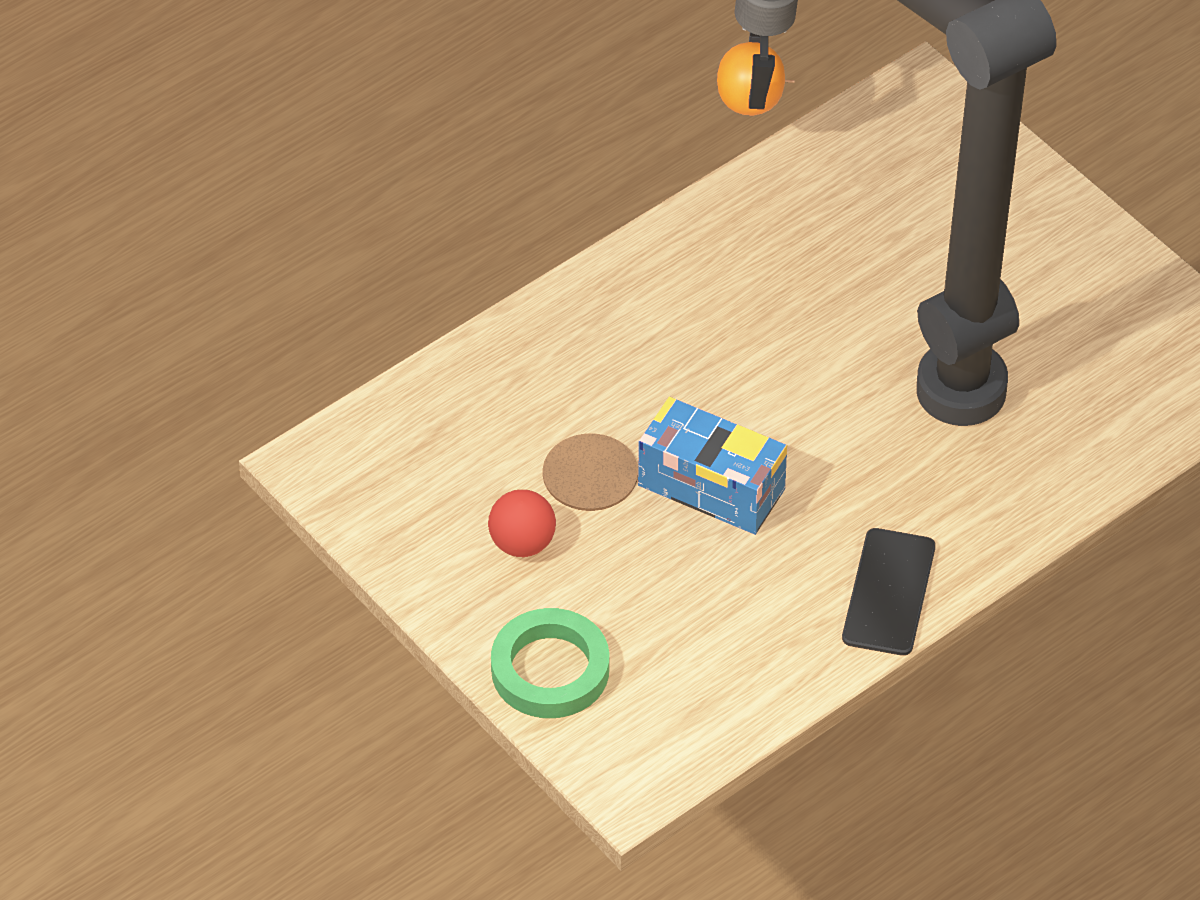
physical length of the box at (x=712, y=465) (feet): 0.5
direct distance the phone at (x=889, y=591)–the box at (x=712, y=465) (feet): 0.7
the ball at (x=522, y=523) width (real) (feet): 0.2
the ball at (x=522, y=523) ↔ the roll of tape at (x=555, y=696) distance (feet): 0.6
